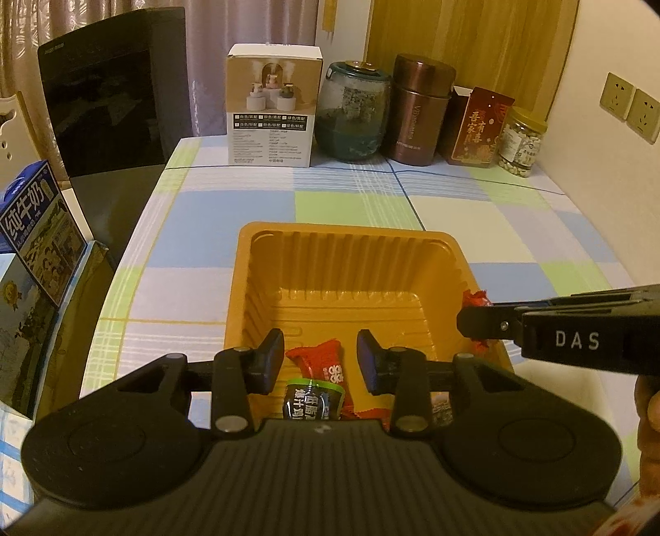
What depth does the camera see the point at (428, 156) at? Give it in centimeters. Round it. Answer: 52
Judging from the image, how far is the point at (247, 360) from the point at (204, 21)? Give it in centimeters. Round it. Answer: 143
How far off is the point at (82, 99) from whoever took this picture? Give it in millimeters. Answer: 455
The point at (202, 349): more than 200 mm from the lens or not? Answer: Yes.
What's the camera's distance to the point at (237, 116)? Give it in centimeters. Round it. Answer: 40
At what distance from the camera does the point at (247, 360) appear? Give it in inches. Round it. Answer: 4
